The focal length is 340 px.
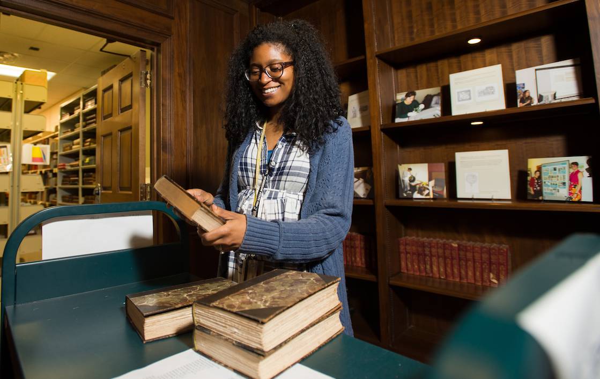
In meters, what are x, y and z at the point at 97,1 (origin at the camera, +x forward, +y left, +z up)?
(2.15, 1.29, 1.20)

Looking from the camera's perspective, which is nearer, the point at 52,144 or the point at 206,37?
the point at 206,37

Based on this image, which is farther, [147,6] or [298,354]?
[147,6]

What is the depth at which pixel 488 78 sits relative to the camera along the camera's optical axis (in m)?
1.90

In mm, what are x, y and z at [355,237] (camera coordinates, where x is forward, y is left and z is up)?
(2412, -396, -340)

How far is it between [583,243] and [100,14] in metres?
2.69

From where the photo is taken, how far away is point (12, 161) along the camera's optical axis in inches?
172

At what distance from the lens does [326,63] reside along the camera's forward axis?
123 centimetres

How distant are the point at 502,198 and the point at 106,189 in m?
3.28

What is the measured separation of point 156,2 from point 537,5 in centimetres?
246

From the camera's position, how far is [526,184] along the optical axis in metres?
1.96

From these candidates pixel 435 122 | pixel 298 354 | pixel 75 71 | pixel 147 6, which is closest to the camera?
pixel 298 354

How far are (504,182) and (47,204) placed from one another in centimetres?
772

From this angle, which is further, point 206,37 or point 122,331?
point 206,37

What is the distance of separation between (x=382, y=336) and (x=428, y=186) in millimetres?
1000

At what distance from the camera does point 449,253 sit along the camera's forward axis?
2.06 meters

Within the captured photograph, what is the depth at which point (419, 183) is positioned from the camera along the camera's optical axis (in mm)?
2184

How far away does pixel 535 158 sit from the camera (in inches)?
75.7

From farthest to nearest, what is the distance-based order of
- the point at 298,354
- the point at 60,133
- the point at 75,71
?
the point at 60,133
the point at 75,71
the point at 298,354

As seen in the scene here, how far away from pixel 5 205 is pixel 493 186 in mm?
5582

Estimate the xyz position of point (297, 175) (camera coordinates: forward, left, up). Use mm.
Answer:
(1032, 7, 42)

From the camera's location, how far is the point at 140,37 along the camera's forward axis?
2.35m

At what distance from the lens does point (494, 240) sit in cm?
208
